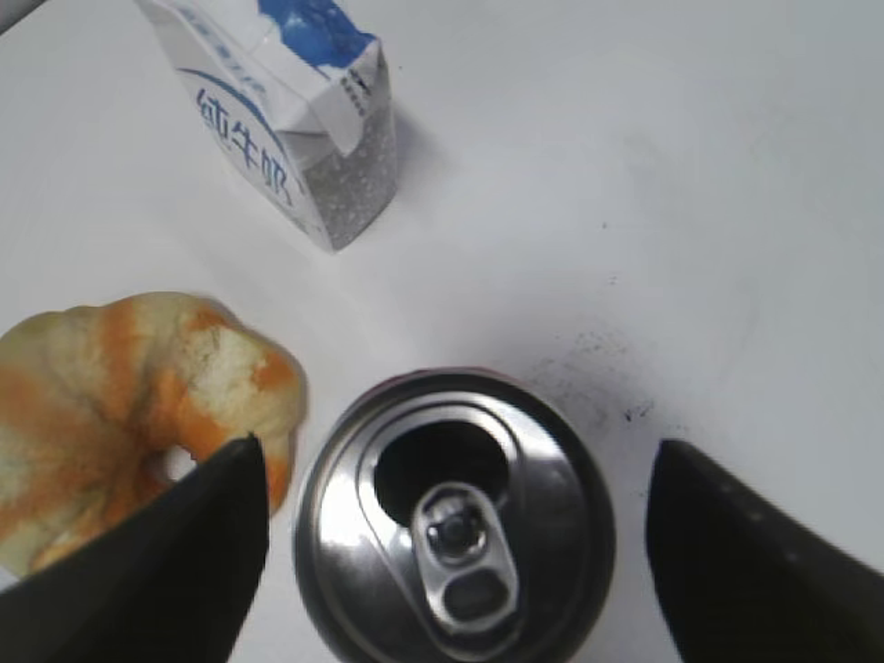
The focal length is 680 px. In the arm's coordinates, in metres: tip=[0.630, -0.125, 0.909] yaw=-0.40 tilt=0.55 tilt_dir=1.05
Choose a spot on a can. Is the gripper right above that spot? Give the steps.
Can: pixel (455, 532)
Where the gripper would land: (458, 495)
Error right in the picture ~ -0.001 m
Error up in the picture ~ -0.005 m
Picture right, in the arm's axes = (cos(yaw), sin(yaw)) = (cos(-0.40), sin(-0.40)) = (0.921, -0.389)
Picture up, in the arm's axes = (-sin(yaw), cos(yaw)) = (0.389, 0.921)
Move = error right * picture right + error up * picture up = -0.001 * (0.921, -0.389) + (-0.005) * (0.389, 0.921) = (-0.003, -0.004) m
Goal = tip + move = (0.630, -0.125) + (-0.003, -0.004) = (0.627, -0.129) m
Distance to move = sqrt((-0.003)**2 + (-0.004)**2) = 0.005 m
Lined up (within 0.02 m)? 0.005 < 0.02, so yes
